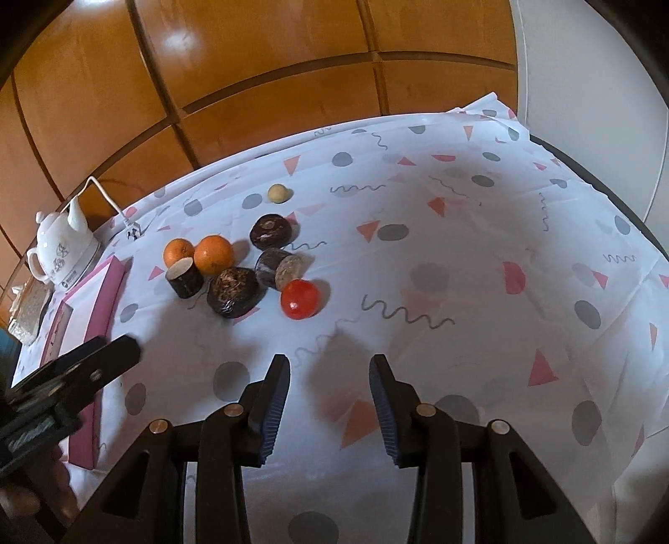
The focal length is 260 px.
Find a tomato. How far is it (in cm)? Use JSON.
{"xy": [299, 299], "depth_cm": 18.0}
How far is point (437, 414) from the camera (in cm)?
7.2
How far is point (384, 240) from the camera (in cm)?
22.8
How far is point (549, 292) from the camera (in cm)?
15.2
